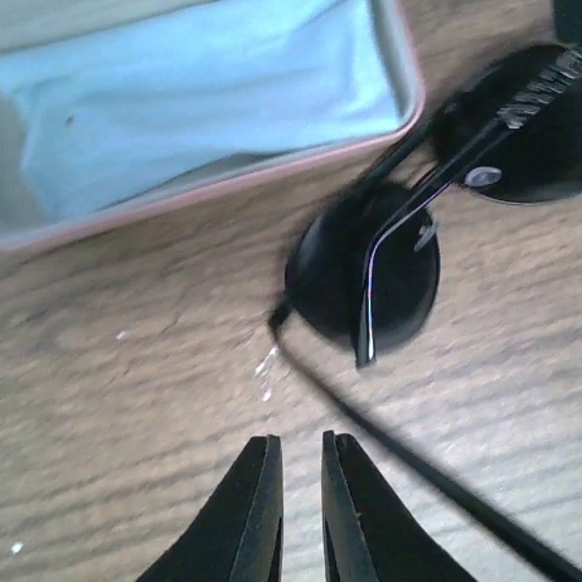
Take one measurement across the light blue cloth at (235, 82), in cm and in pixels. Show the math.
Actual size ≈ 12.7 cm
Edge pixels: (26, 139), (377, 45)
Size in the image = √((377 − 26)² + (139 − 45)²) = 363 px
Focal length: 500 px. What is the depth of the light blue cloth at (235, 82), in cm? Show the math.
Depth = focal length × actual size / size in the image = 500 × 12.7 / 363 = 17.5 cm
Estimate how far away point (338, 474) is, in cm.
7.7
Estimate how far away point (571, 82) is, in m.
0.169
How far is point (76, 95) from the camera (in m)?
0.175
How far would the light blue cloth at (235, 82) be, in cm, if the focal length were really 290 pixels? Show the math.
Depth = focal length × actual size / size in the image = 290 × 12.7 / 363 = 10.1 cm
